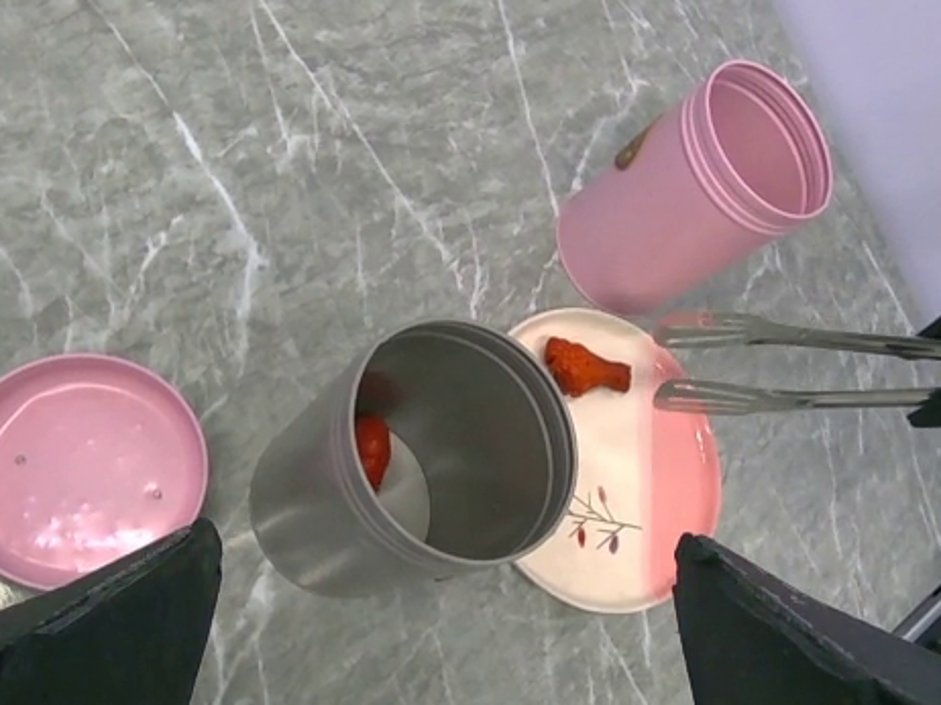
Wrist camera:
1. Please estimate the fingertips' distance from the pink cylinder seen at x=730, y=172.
Around 14.9 inches, I'd say.
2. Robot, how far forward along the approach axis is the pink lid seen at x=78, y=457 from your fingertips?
It's 6.3 inches.
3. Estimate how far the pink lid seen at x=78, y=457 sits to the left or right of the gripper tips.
Best guess: 7.5 inches left.
